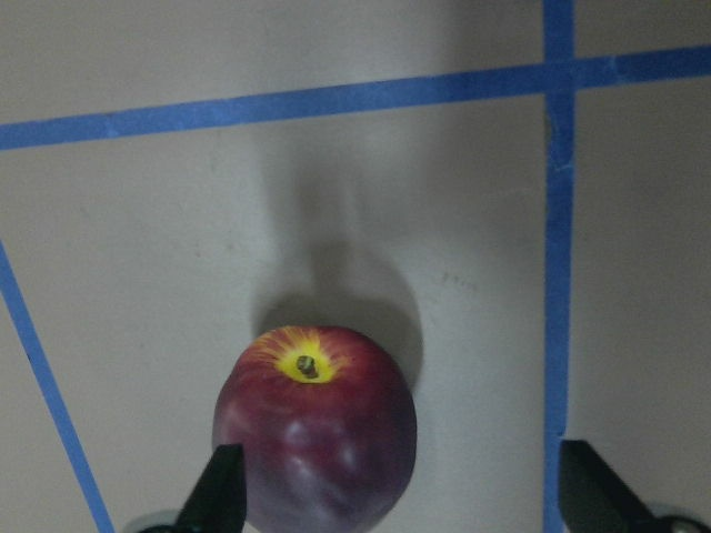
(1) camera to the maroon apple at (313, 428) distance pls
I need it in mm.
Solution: Approximately 174 millimeters.
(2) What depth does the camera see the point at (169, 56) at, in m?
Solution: Depth: 0.178 meters.
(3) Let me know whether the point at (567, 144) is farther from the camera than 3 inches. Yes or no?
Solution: Yes
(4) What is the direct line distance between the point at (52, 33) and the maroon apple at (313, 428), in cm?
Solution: Straight line: 16.4 centimeters.
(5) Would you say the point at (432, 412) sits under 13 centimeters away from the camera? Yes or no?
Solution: No
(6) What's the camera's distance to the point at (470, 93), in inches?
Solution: Around 6.8 inches.
